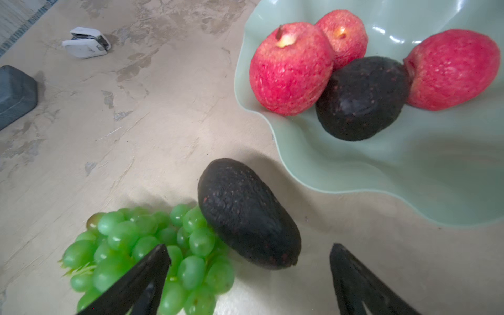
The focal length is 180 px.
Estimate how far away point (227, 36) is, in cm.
24.7
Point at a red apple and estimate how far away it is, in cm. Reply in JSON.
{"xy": [291, 63], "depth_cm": 10.6}
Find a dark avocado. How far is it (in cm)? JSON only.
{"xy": [244, 212], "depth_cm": 11.9}
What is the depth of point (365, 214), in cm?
14.9
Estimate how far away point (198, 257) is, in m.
0.12
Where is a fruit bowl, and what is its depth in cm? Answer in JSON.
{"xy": [433, 161], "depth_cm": 13.1}
